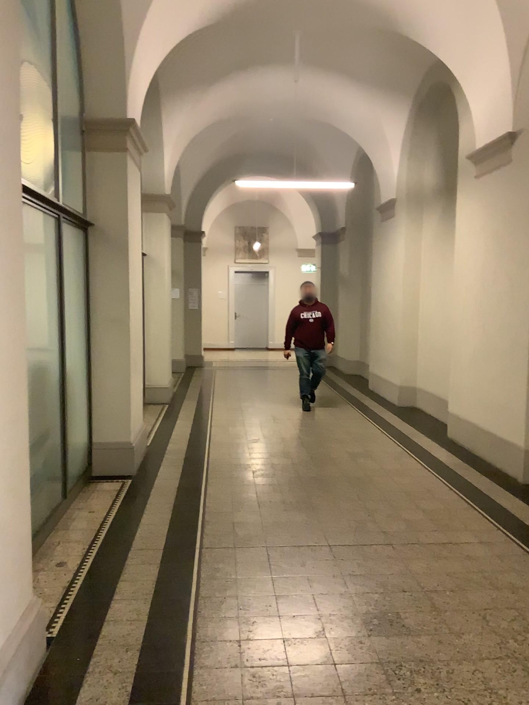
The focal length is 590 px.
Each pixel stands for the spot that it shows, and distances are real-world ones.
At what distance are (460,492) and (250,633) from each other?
8.22 ft

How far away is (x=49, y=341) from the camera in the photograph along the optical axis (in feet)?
13.6

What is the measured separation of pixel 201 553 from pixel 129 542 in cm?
49

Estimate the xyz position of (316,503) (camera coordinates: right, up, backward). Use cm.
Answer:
(40, -119, -438)

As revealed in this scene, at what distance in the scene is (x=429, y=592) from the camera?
3102 mm

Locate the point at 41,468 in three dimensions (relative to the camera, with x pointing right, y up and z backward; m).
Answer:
(-1.53, -0.85, -4.03)

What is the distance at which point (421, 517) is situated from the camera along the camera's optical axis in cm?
413

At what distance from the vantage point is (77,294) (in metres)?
4.36

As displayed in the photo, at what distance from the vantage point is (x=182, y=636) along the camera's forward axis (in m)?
2.68

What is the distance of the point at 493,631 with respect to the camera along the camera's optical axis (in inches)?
109

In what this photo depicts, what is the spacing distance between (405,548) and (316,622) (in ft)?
3.41

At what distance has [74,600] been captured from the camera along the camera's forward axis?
9.75 feet

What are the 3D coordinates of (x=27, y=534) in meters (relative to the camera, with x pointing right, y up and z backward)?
(-0.94, -0.76, -2.33)

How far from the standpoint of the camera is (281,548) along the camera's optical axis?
3.63 m

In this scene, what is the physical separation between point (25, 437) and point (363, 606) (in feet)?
6.07

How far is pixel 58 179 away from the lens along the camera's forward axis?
4.24 metres

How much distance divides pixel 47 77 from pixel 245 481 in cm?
334
